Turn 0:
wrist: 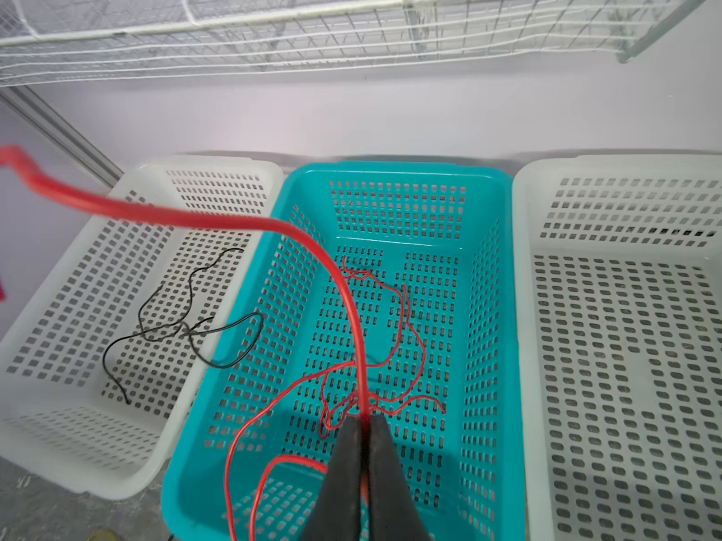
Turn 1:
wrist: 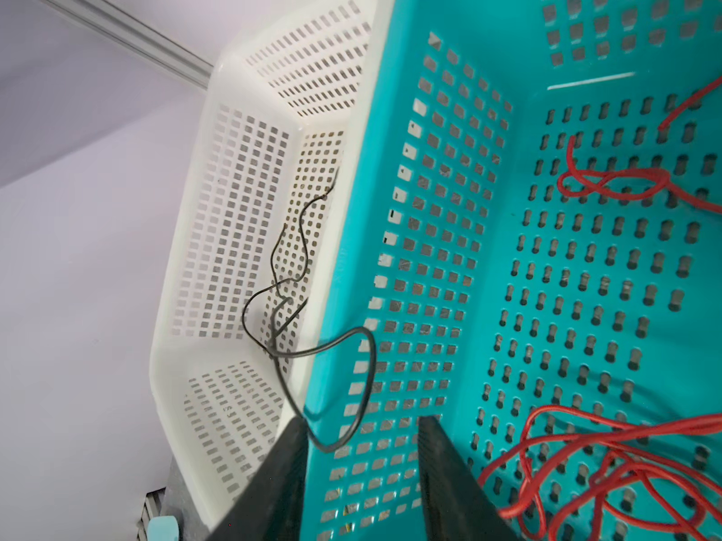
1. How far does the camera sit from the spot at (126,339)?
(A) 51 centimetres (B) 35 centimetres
A
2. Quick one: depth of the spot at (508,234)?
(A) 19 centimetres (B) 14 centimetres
A
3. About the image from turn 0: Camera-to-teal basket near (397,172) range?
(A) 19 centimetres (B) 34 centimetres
B
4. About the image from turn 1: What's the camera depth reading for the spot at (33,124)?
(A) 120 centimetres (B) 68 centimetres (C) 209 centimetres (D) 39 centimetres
D
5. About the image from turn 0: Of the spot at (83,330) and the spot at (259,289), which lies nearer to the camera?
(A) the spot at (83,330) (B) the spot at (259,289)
B
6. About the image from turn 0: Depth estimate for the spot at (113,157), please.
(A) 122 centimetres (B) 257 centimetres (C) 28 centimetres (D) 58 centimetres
D
